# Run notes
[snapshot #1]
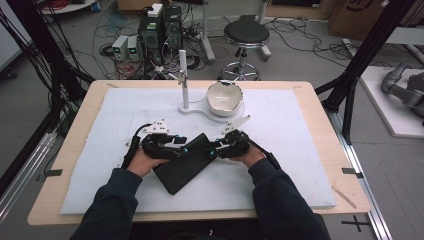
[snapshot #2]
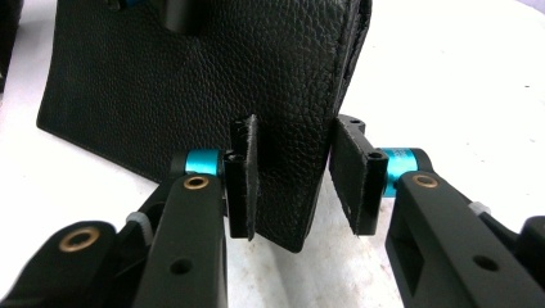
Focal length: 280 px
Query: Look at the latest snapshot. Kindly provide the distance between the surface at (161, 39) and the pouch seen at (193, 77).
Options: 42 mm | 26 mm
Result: 26 mm
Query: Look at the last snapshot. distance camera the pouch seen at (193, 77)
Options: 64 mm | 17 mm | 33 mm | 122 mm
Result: 122 mm
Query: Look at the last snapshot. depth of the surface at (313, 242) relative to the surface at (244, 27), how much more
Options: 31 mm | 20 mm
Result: 20 mm
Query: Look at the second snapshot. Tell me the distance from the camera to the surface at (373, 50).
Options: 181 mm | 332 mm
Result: 181 mm
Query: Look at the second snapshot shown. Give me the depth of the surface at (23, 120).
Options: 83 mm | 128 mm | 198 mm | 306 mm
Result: 198 mm
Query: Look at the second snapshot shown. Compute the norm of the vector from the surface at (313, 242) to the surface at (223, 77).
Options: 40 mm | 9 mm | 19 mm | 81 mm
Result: 81 mm
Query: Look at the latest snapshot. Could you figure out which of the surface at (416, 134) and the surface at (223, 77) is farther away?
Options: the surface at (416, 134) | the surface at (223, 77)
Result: the surface at (416, 134)
